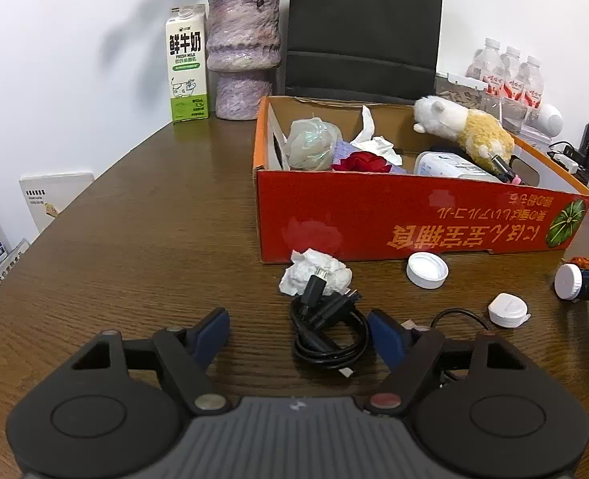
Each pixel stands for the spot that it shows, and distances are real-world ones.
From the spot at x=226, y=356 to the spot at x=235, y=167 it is twenty-four centimetres.
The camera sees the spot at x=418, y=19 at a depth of thirty-six centimetres.
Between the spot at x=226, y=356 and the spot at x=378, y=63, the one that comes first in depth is the spot at x=226, y=356.
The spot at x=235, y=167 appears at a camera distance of thirty-four centimetres.
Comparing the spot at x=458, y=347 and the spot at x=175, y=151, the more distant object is the spot at x=175, y=151.
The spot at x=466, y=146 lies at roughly thirty centimetres from the camera.
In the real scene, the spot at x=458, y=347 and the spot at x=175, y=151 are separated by forty-one centimetres, point to point.
